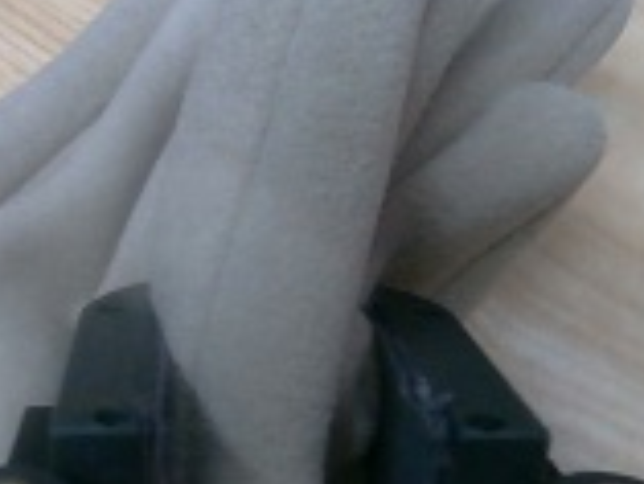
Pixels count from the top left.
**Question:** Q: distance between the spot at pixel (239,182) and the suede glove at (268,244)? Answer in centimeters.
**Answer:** Just about 0.7 cm.

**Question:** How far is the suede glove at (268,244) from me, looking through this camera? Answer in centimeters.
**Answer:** The camera is 8.6 cm from the suede glove at (268,244).

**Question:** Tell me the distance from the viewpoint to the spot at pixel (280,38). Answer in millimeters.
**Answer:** Approximately 89 mm.

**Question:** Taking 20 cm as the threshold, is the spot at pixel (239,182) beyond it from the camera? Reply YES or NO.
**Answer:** NO

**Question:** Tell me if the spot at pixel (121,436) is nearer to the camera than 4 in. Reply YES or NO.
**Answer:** YES

